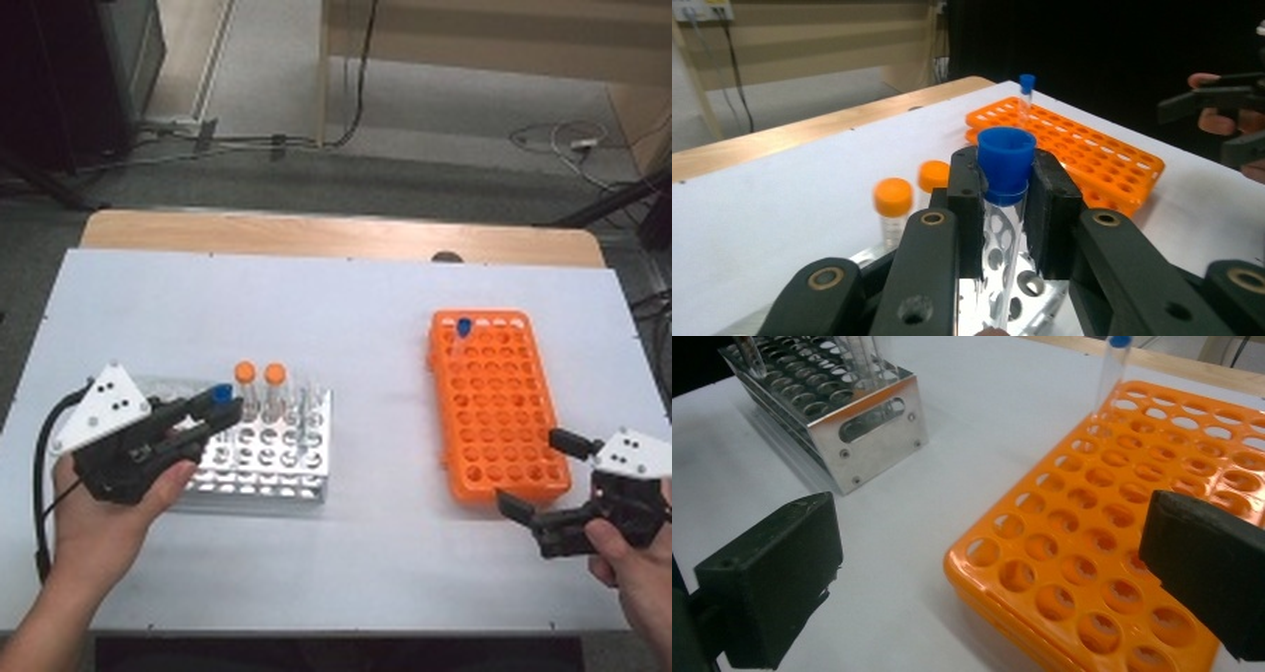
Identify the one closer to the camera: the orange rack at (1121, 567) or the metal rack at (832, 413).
orange rack

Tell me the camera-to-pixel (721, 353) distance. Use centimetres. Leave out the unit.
34.3

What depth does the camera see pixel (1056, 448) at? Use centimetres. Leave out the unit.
21.8

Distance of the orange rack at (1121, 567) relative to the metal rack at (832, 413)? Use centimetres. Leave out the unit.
22.0

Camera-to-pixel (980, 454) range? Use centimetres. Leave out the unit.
29.7

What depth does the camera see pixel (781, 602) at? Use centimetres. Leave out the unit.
6.1

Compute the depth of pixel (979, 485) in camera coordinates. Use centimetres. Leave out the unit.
26.9

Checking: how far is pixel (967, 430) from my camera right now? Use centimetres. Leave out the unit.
32.4

